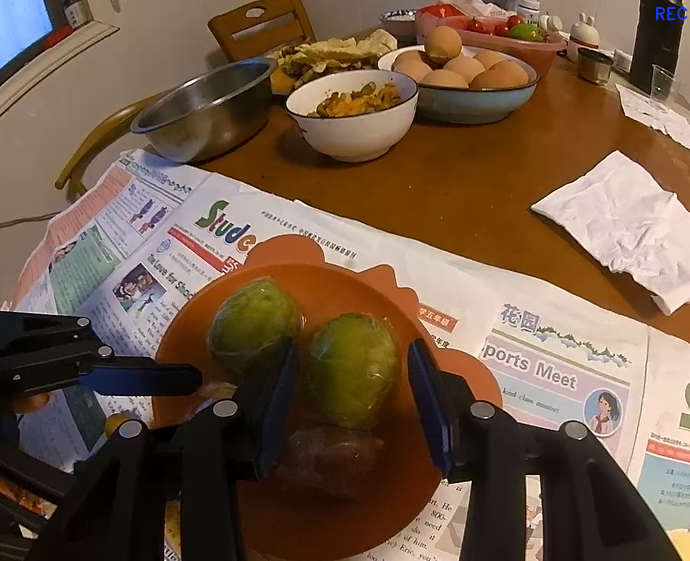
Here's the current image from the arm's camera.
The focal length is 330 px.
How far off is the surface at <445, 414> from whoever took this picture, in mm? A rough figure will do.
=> ~78 mm
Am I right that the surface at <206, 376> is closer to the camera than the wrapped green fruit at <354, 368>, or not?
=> no
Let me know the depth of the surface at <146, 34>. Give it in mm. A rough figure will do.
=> ~676 mm
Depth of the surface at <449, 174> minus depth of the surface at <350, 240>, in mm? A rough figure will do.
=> ~36 mm
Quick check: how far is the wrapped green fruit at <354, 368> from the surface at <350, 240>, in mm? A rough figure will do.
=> ~106 mm
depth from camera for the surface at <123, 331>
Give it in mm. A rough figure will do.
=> ~199 mm
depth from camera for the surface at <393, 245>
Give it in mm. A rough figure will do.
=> ~203 mm
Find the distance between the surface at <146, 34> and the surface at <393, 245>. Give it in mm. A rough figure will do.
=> ~1125 mm
